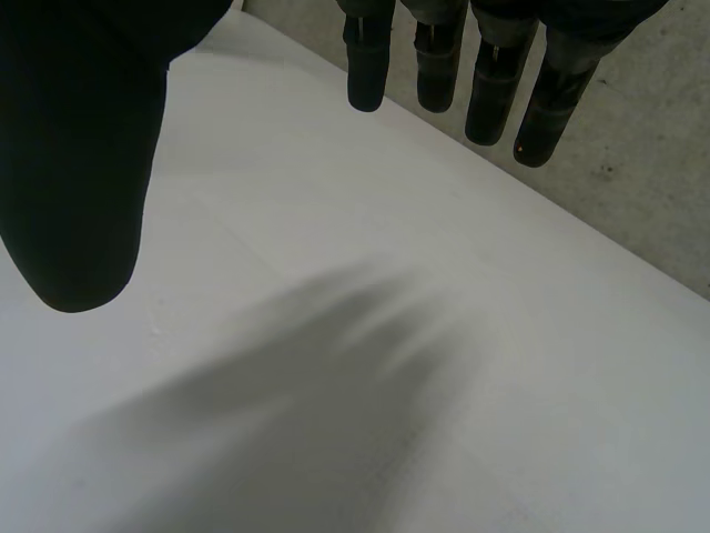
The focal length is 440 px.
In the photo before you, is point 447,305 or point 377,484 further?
point 447,305

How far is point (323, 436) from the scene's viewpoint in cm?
16.7

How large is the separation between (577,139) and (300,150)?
17.11 inches

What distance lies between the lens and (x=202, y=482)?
0.137 m

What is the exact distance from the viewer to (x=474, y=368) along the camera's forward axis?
241 millimetres

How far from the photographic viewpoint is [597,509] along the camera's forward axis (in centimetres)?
19.7

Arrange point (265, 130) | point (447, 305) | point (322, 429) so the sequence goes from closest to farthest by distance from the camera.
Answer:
1. point (322, 429)
2. point (447, 305)
3. point (265, 130)

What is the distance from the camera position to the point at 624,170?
1.944 feet

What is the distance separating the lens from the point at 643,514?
20.6 centimetres

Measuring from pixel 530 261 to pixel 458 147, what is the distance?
1.097 ft

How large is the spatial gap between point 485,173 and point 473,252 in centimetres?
28.6

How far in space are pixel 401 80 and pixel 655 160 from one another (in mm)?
408

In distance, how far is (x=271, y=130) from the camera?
0.414 meters

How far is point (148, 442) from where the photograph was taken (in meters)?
0.140

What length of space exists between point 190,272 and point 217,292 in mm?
17

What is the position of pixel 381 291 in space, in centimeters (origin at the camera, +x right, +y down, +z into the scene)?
(1.8, 1.7, 26.2)

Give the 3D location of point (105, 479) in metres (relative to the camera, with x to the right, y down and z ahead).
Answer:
(-0.072, 0.064, 0.127)

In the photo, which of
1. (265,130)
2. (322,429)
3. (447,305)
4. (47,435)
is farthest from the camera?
(265,130)

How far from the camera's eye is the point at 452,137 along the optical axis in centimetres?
72.5

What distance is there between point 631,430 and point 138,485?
267mm

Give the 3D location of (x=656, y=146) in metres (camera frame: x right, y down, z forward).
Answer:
(0.398, -0.152, 0.565)

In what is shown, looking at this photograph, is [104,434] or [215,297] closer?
[104,434]

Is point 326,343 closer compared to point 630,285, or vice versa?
point 326,343
